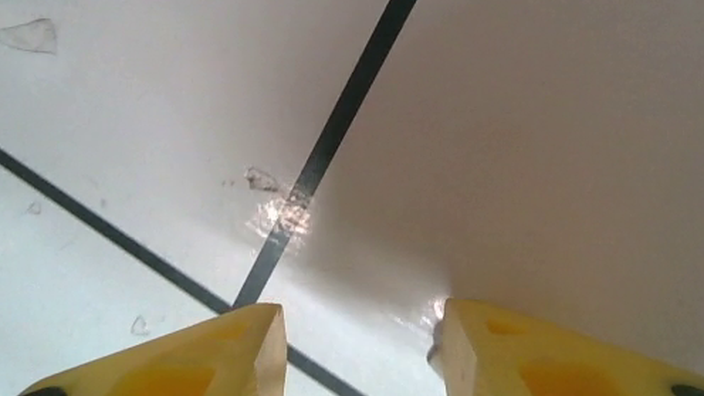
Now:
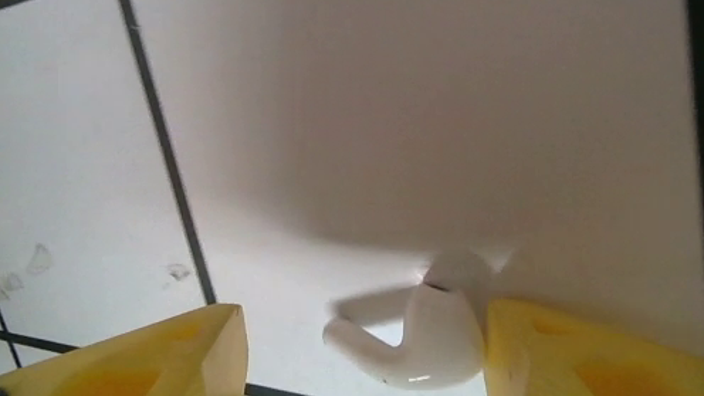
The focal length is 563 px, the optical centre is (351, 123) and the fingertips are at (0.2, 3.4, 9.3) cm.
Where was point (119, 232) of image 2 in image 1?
[205, 93]
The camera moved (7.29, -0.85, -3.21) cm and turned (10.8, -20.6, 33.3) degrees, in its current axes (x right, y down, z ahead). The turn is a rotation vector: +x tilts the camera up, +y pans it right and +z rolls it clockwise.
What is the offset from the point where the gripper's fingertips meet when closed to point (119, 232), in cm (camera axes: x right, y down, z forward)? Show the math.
Same point in image 1: (205, 93)
Lens distortion: small
With the camera's turn undone = (205, 93) rotated by (-10.8, 20.6, -33.3) degrees = (437, 221)
Shift in x = 437 - 119 = 318 px
Pixels from centre = 437 - 351 = 86 px
Depth = (focal length * move right - pixels from centre * move ahead) / shift = (563 * 7.29 - 86 * (-3.21)) / 318 = (4104.27 - (-276.06)) / 318 = 4380.33 / 318 = 13.8 cm
Right of the camera = (x - centre x) * depth / focal length = (119 - 351) * 13.8 / 563 = -5.7 cm
Down from the camera = (y - centre y) * depth / focal length = (232 - 123) * 13.8 / 563 = 2.7 cm
Offset = (right, down, depth) - fingertips = (-5.7, 2.7, 13.8) - (0.2, 3.4, 9.3) = (-5.9, -0.7, 4.5) cm
Is that point where the fingertips would close? no
